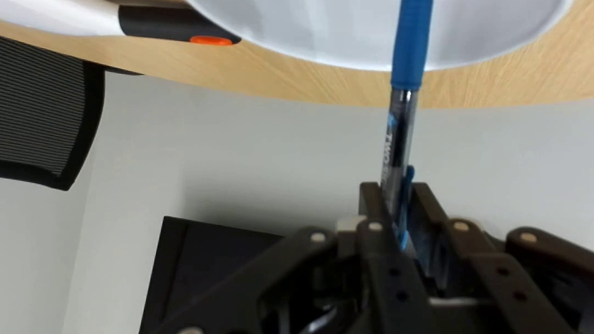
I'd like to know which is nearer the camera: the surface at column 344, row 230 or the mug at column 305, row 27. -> The surface at column 344, row 230.
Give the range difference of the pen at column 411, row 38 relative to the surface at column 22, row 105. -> Approx. -77.8 cm.
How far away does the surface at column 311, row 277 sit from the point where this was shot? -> Approx. 11.2 cm.
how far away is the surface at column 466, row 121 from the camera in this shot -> Approx. 121.4 cm.
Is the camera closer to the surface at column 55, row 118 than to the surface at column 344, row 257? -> No.
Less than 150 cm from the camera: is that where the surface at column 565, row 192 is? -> Yes.
